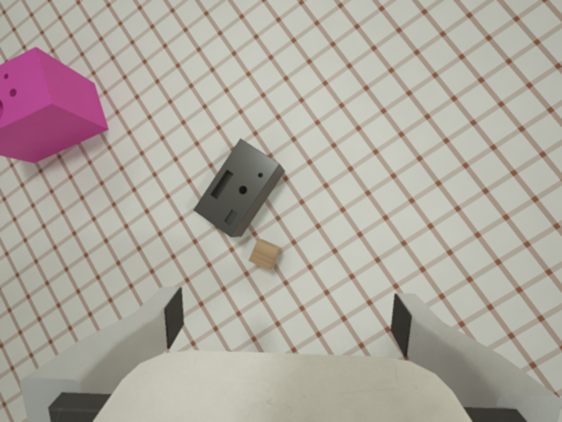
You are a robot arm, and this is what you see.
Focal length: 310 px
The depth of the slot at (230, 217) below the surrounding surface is 0.4 cm.
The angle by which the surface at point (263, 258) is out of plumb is 90 degrees.
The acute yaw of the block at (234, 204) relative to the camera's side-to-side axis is 56 degrees.
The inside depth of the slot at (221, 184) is 0.9 cm.
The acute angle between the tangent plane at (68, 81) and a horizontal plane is 90 degrees.
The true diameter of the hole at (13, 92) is 0.7 cm.
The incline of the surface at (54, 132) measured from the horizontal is 90 degrees.
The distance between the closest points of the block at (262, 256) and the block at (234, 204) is 1.7 cm.
